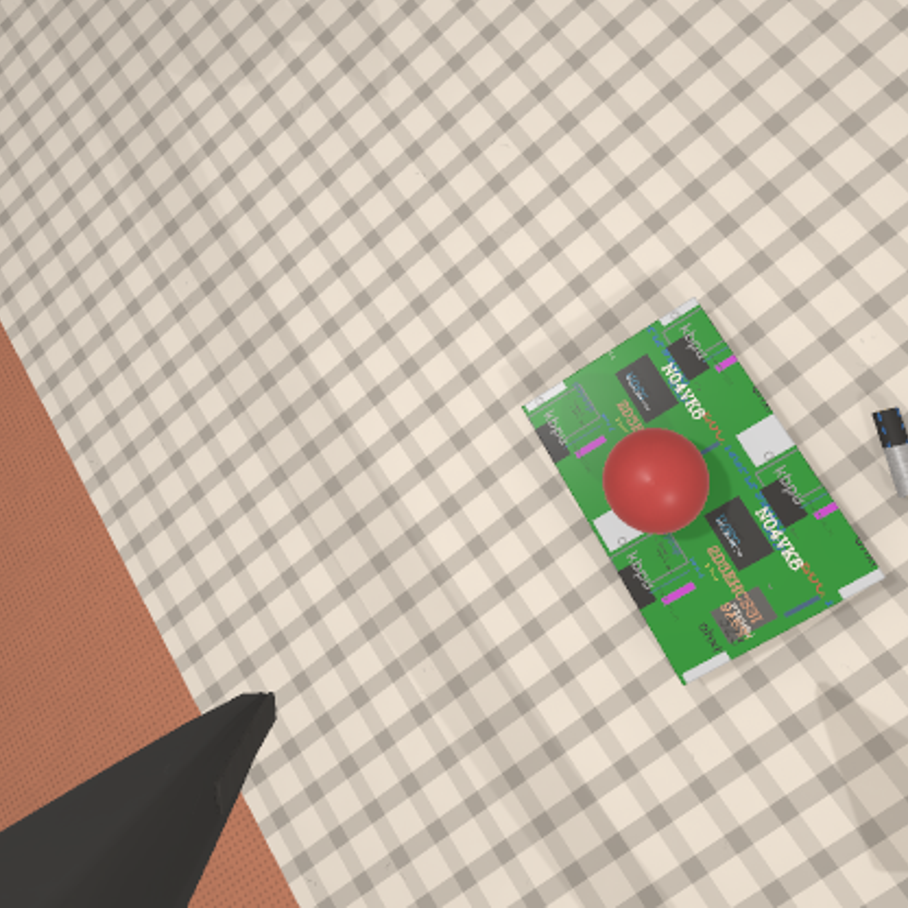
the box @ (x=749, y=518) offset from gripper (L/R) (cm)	right 10.9
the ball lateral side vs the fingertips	right
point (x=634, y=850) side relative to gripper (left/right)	right
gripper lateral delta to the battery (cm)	right 19.4
